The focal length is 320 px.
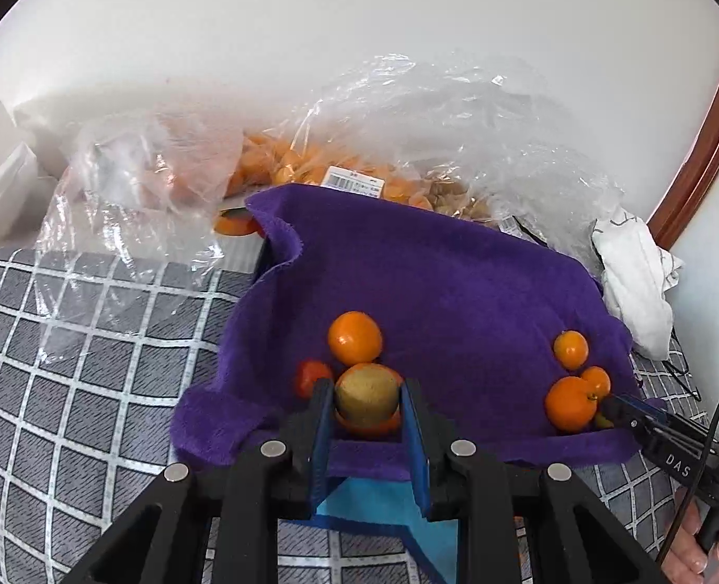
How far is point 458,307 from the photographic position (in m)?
0.252

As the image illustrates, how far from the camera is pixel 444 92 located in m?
0.289

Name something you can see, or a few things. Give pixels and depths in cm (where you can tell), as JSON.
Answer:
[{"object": "orange", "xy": [372, 431]}, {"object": "brown kiwi", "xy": [365, 392]}, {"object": "purple towel", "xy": [438, 277], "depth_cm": 26.9}, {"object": "small red-orange fruit", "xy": [311, 374]}]

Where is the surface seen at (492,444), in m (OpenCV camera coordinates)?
(0.070, 0.080, 0.146)

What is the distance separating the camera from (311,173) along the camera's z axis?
0.972ft

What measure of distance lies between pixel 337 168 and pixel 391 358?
0.194 m

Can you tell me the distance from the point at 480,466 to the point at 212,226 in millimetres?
197

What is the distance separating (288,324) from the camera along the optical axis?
19.7cm

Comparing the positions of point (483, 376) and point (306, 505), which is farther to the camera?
point (483, 376)

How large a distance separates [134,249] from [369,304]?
183 millimetres

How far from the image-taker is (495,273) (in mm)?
295

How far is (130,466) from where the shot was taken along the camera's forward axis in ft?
0.393

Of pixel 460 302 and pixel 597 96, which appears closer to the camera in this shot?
pixel 460 302

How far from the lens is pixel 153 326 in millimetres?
177

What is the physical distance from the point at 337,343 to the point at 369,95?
0.843 feet

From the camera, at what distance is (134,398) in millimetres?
146

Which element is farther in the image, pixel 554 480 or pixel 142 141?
pixel 142 141

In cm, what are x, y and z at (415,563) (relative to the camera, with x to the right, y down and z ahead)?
(2.9, 14.4, 12.4)
